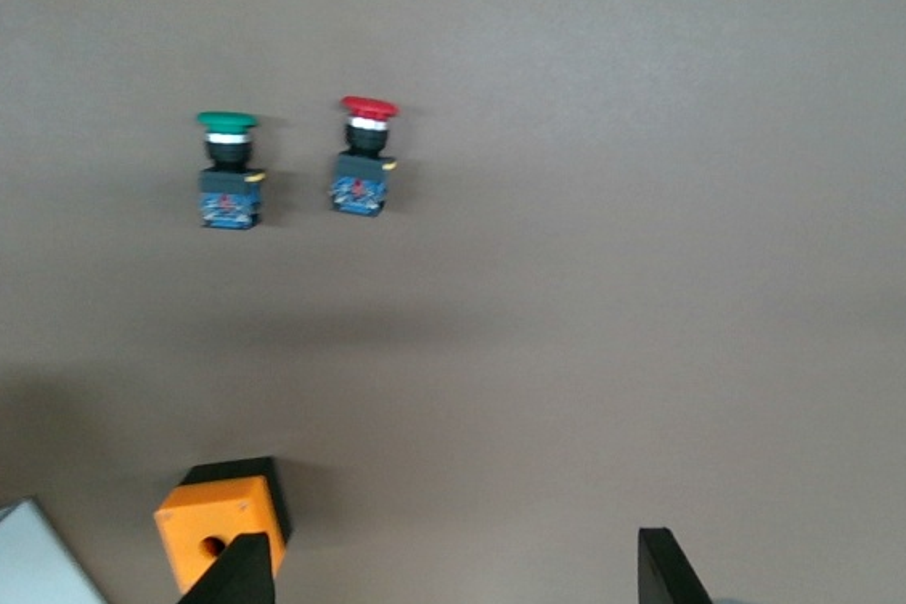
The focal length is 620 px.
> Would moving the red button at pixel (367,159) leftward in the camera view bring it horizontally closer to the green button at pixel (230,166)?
Yes
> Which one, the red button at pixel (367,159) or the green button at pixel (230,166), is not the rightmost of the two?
The green button
